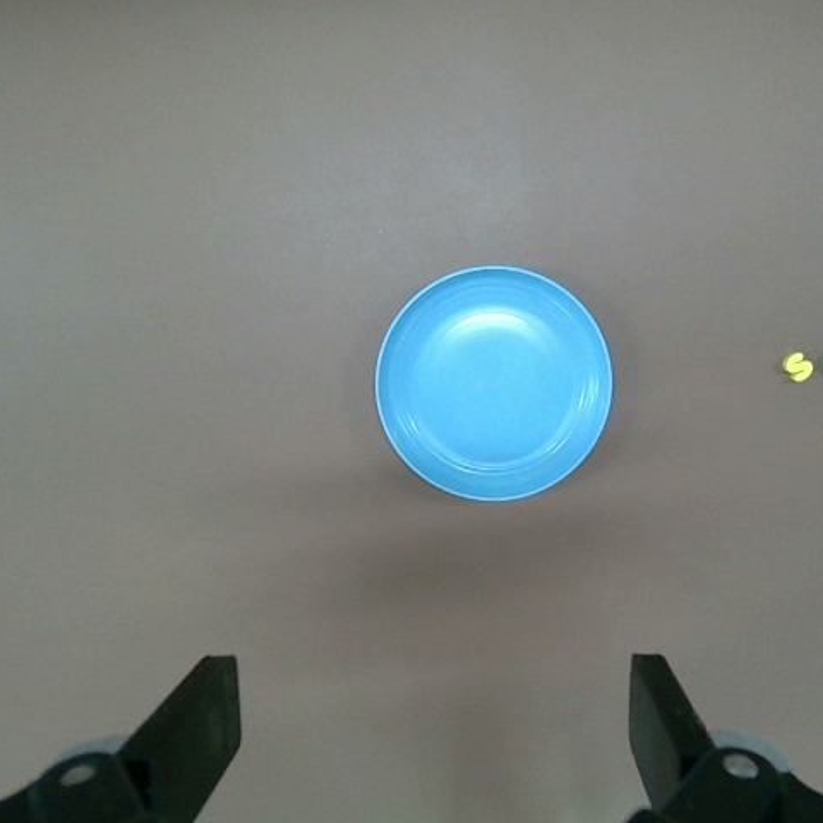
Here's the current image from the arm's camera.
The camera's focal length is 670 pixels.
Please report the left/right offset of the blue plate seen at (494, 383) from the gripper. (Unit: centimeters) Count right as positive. 2.3
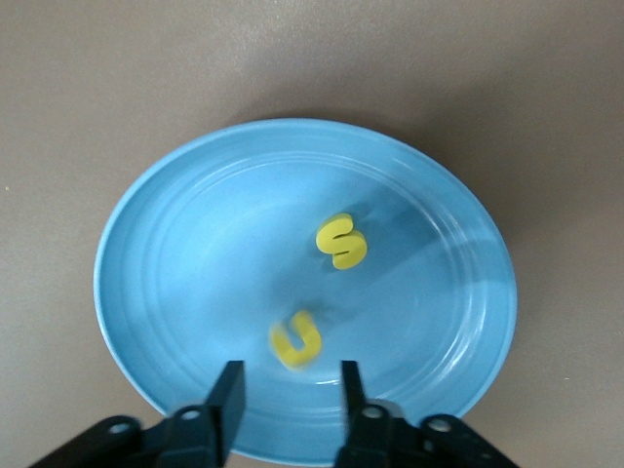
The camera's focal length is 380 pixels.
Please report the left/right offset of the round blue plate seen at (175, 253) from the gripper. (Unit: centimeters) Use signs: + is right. -5.7
